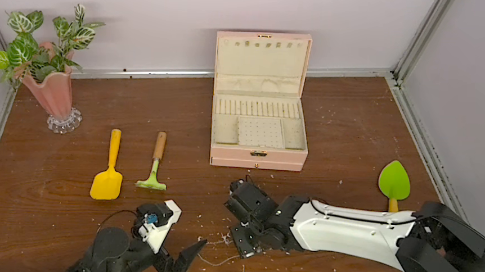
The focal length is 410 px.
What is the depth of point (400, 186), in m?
0.988
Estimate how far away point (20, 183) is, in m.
1.010
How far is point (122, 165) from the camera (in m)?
1.033
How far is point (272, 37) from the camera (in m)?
0.981
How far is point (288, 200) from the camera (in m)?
0.679
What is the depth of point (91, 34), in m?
0.939
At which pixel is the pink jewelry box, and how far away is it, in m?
(260, 117), 1.049 m
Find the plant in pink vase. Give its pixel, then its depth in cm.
(47, 68), 96.6 cm
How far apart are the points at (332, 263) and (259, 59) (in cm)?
49.3
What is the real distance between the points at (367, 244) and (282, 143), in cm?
47.0
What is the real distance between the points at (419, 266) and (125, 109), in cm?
85.5
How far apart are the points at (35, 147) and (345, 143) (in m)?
0.822
